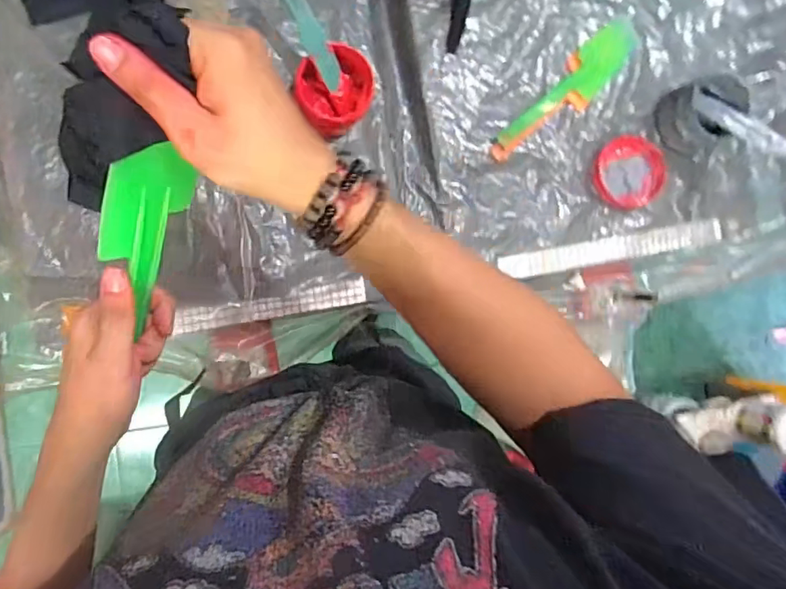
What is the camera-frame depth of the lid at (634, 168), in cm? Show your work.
Opposite edges: (629, 134), (629, 211)
Physical size parallel to the image plane ≈ 10.1 cm
Size in pixels = 211 - 134 = 77 px
Focal length ≈ 530 px
Depth = focal length · physical size / size in pixels = 530 · 10.1 / 77 = 69.5 cm
